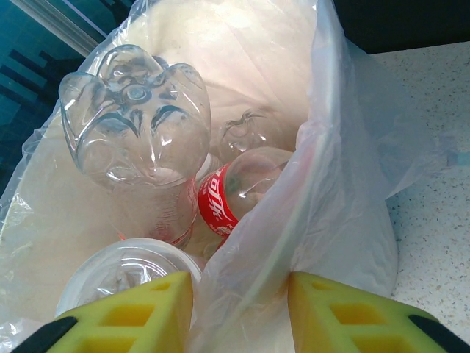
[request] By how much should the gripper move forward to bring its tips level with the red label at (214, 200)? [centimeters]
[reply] 11.9 cm
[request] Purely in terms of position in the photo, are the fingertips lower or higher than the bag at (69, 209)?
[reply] lower
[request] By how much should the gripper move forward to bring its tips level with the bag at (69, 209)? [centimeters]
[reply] 14.1 cm
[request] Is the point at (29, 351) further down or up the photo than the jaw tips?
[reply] down
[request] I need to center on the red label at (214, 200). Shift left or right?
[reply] left
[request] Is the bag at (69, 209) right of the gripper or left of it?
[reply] left
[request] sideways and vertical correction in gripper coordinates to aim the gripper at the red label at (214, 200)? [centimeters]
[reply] 1.8 cm left; 3.8 cm down
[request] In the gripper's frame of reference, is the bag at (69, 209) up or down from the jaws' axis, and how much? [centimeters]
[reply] 6.1 cm down
